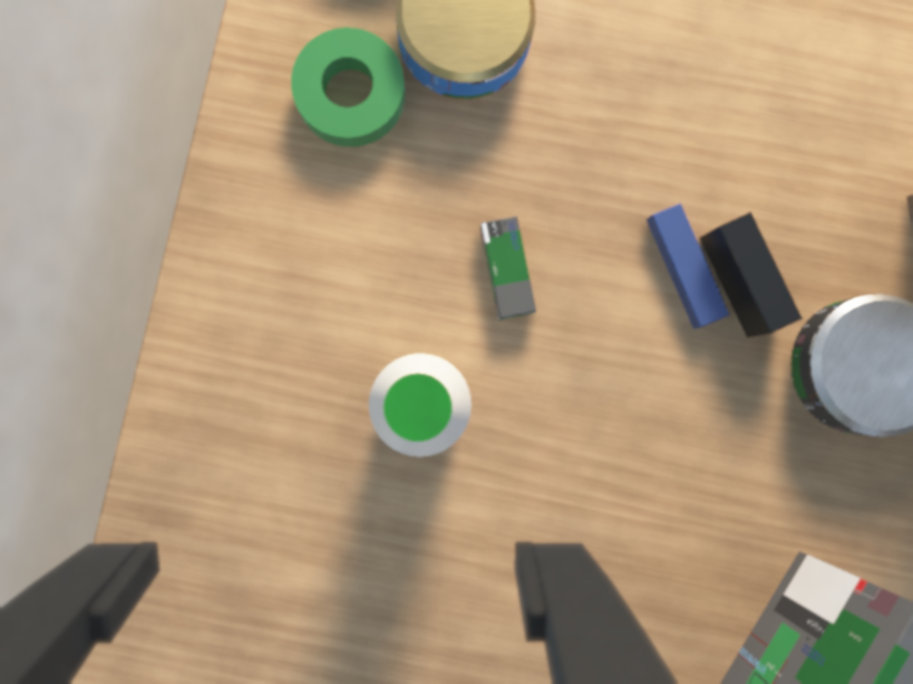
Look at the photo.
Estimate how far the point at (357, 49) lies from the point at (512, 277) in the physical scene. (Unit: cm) 17
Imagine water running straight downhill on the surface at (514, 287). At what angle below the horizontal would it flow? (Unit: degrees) 0
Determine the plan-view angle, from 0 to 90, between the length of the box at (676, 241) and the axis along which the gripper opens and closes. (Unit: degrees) 67
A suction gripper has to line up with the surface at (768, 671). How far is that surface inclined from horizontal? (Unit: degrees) 90
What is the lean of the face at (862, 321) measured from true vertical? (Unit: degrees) 90
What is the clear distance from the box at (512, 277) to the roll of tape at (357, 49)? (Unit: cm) 8
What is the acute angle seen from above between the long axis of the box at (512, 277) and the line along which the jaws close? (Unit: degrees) 79
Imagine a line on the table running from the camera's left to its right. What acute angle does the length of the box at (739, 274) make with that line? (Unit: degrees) 65
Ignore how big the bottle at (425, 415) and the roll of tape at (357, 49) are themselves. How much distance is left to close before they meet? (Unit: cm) 14
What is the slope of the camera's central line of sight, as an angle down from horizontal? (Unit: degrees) 86
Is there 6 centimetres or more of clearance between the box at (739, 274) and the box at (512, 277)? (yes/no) Yes
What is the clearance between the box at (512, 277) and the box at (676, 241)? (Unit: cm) 8
